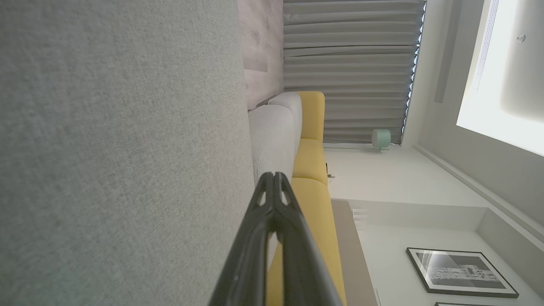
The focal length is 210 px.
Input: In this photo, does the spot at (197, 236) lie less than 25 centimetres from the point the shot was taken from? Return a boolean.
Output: true
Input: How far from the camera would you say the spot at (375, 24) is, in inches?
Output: roughly 114.9 inches
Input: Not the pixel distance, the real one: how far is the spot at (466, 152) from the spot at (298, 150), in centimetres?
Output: roughly 199.3 centimetres
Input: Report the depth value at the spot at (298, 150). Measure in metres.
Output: roughly 2.361 metres
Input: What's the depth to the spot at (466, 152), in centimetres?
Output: roughly 235.8 centimetres
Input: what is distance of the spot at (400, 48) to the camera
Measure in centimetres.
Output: roughly 297.5 centimetres
